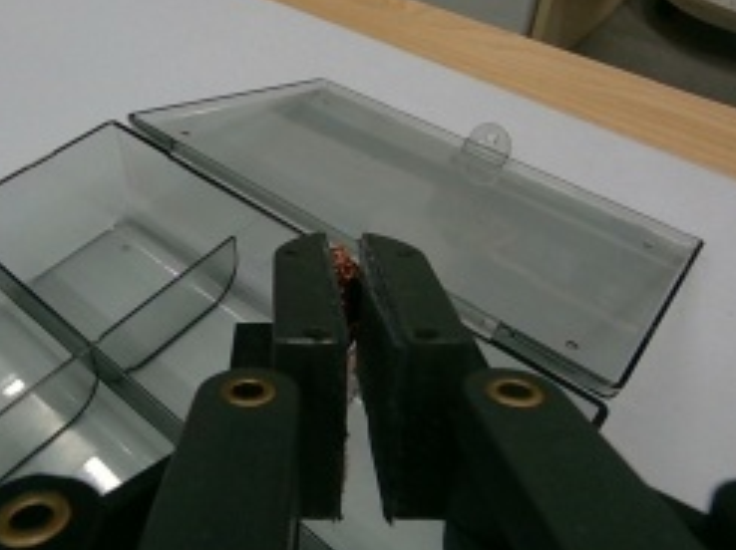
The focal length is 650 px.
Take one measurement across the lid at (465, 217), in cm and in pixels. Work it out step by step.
Physical span ≈ 18.6 cm
Edge pixels: (245, 93), (653, 324)
Apparent span = √((653 − 245)² + (324 − 93)²) = 469 px
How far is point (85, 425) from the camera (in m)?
0.19
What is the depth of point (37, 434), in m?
0.18
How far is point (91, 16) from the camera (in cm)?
38.0
